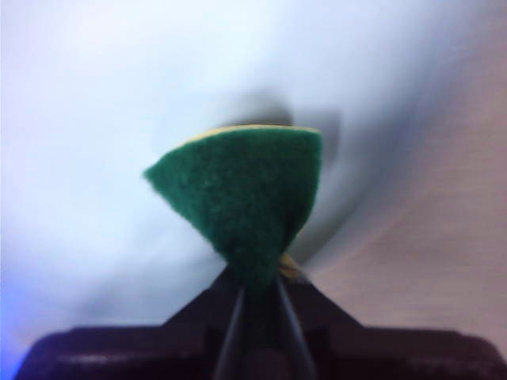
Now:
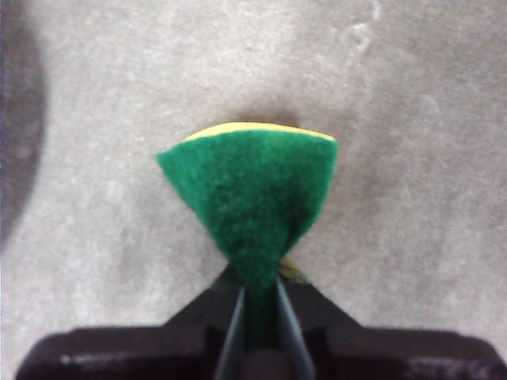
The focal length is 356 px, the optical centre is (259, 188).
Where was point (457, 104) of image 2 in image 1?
[490, 102]
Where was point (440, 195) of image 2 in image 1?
[471, 146]
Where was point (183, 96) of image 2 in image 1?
[354, 45]
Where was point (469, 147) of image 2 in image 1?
[490, 126]
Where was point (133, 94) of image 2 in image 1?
[327, 33]
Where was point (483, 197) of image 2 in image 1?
[491, 154]
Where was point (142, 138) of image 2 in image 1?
[325, 60]
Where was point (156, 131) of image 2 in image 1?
[334, 58]
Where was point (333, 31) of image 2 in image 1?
[441, 41]
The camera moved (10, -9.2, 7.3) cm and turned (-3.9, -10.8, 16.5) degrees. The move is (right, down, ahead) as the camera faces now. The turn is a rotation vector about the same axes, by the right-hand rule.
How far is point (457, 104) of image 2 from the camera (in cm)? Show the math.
In image 1: (490, 102)
Lens distortion: small
Without the rotation = (490, 102) rotated by (3.9, 10.8, -16.5) degrees = (561, -24)
Shift in y = -24 - 104 = -128 px
Pixels from centre = -24 - 188 = -212 px
Depth = (focal length × move down - pixels from centre × move ahead) / shift = (356 × (-9.2) - (-212) × 7.3) / (-128) = (-3275.2 - (-1547.6)) / (-128) = -1727.6 / (-128) = 13.5 cm
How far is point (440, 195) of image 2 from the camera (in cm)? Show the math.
In image 1: (471, 146)
Lens distortion: small
Without the rotation = (471, 146) rotated by (3.9, 10.8, -16.5) degrees = (549, 35)
Shift in y = 35 - 195 = -160 px
Pixels from centre = 35 - 188 = -153 px
Depth = (focal length × move down - pixels from centre × move ahead) / shift = (356 × (-9.2) - (-153) × 7.3) / (-160) = (-3275.2 - (-1116.9)) / (-160) = -2158.3 / (-160) = 13.5 cm
